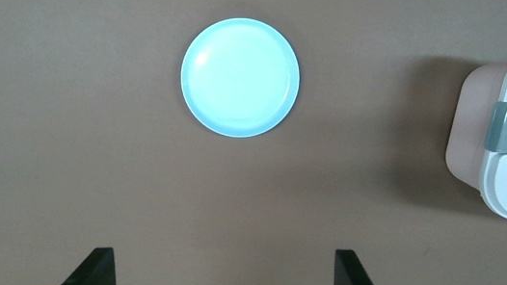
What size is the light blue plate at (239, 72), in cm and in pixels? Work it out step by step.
Real span ≈ 18.6 cm
Edge pixels: (240, 18), (240, 137)
Span in the image = 137 − 18 = 119 px
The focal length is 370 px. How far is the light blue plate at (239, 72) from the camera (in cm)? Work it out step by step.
Depth = focal length × real span / span in the image = 370 × 18.6 / 119 = 57.8 cm
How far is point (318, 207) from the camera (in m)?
0.640
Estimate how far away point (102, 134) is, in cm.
61.0
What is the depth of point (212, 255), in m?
0.646
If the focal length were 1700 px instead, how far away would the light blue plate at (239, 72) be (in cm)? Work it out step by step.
Depth = focal length × real span / span in the image = 1700 × 18.6 / 119 = 265.7 cm
